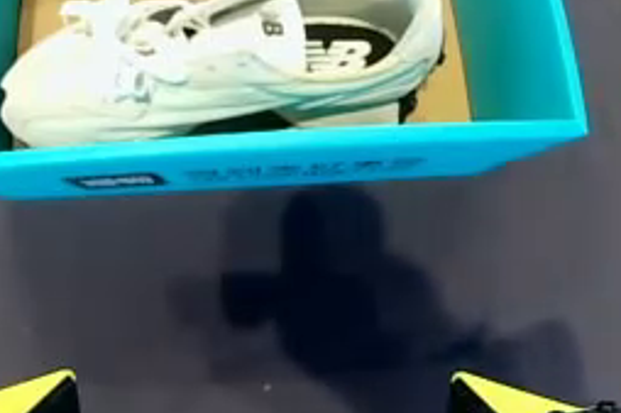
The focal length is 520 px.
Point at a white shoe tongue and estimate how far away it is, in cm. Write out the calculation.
Position in the image: (267, 32)
Opposite edges: (196, 34), (304, 34)
Size in the image = 304 - 196 = 108 px
Real size ≈ 6.0 cm
Distance = focal length * real size / size in the image = 520 * 6.0 / 108 = 28.9 cm
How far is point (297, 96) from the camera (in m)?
0.28
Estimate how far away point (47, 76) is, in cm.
30.0
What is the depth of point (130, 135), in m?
0.30
